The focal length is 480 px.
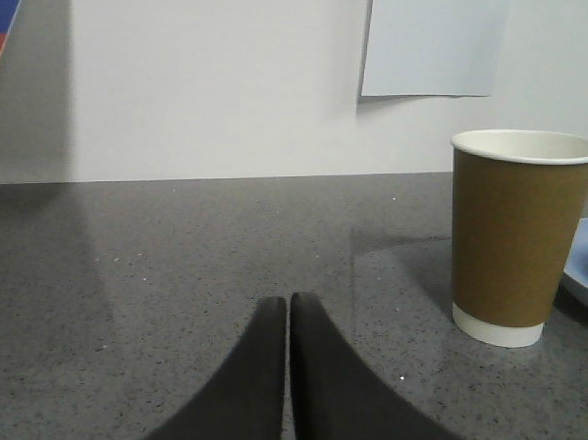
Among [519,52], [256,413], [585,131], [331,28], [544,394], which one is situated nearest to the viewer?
[256,413]

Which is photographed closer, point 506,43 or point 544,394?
point 544,394

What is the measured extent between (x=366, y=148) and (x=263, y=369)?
653mm

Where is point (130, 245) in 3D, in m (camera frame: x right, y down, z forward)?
(-0.160, 0.025, 0.472)

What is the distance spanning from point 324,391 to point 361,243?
411 mm

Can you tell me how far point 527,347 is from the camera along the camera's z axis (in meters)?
0.326

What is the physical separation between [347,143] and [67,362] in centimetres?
49.9

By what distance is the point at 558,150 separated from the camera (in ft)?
1.097

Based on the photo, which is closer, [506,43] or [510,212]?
[510,212]

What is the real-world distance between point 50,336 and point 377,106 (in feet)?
1.701

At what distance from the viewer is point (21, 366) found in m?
0.300

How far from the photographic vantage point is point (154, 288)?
391mm

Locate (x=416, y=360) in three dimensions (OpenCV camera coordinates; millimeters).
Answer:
(78, 89, 312)

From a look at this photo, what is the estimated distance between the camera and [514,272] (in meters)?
0.303

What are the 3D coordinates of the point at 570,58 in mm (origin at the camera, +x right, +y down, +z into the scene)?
(399, -234, 702)

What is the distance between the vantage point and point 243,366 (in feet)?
0.273

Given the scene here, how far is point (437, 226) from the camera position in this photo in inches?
20.76

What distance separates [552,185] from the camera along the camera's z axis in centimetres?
27.4

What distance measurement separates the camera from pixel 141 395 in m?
0.278

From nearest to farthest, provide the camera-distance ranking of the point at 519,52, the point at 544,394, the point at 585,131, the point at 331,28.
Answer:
1. the point at 544,394
2. the point at 331,28
3. the point at 519,52
4. the point at 585,131

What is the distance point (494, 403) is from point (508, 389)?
0.057 feet

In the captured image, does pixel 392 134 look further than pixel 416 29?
Yes
